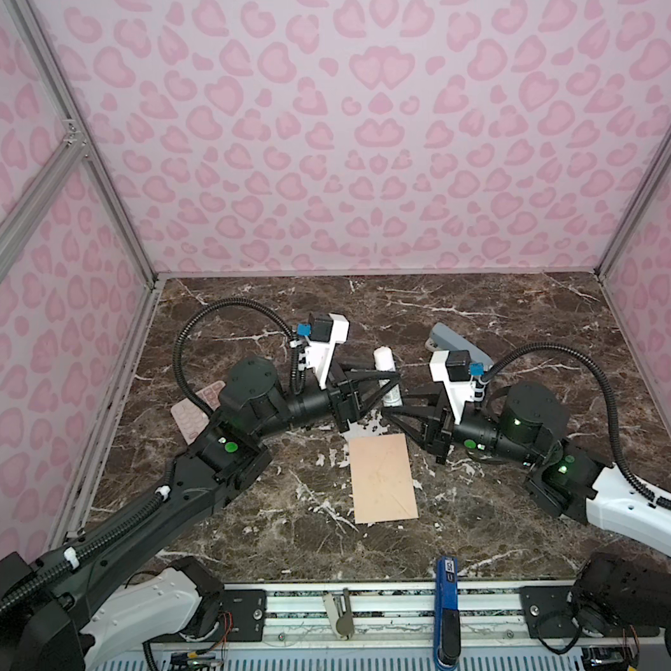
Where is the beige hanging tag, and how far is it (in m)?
(340, 617), 0.726 m
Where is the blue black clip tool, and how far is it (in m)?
(447, 640), 0.709 m
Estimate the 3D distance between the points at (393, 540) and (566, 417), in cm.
42.9
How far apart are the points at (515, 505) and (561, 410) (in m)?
0.396
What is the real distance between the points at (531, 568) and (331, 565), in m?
0.335
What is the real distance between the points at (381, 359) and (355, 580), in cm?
41.1
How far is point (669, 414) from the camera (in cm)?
102.2
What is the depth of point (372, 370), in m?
0.646
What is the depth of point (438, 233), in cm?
118.4
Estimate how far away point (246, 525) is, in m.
0.841
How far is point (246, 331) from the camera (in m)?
1.124
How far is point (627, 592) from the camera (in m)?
0.612
